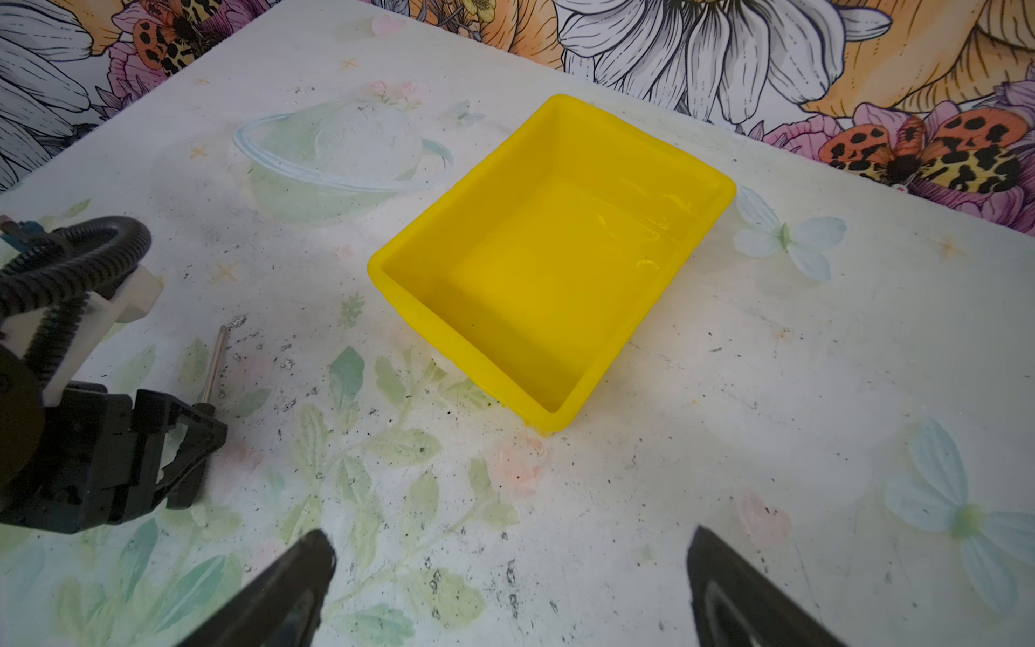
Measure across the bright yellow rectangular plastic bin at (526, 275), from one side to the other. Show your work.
True size ≈ 17.2 cm
Opposite edges: (461, 179), (646, 313)
Apparent size = √((646 − 461)² + (313 − 179)²) = 228 px
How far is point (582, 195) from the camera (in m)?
0.364
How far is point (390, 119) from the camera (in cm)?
42.8
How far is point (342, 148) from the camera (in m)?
0.413
